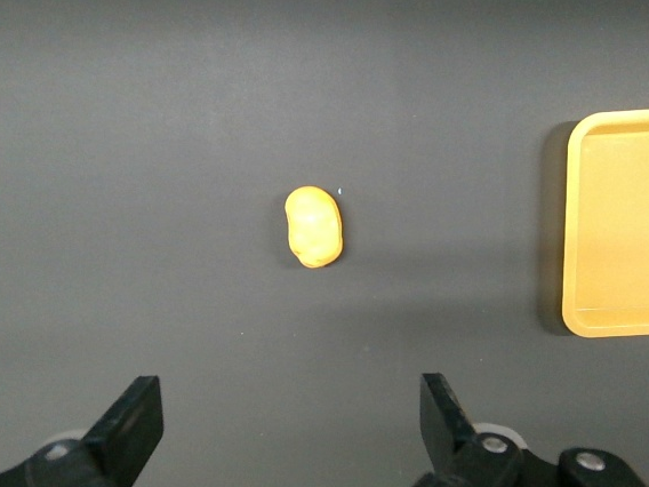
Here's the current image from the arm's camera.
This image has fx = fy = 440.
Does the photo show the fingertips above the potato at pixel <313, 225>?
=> No.
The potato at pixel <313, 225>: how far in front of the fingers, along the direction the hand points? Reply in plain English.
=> Counting only the direction the gripper points, the potato at pixel <313, 225> is ahead of the jaw tips by 334 millimeters.
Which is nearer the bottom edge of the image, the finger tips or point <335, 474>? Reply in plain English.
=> Point <335, 474> is closer to the bottom edge than the finger tips.
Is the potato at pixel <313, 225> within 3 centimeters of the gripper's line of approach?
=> no
